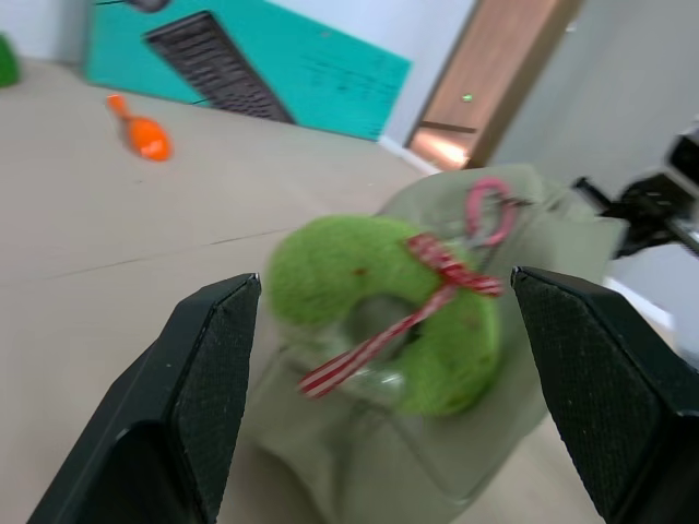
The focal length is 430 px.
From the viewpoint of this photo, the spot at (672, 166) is 30 centimeters away.
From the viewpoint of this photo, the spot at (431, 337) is 14 centimeters away.
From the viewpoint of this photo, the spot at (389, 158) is 81 centimeters away.
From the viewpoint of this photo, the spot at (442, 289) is 13 centimeters away.
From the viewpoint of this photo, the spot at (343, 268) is 14 centimeters away.
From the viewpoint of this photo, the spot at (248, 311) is 10 centimeters away.
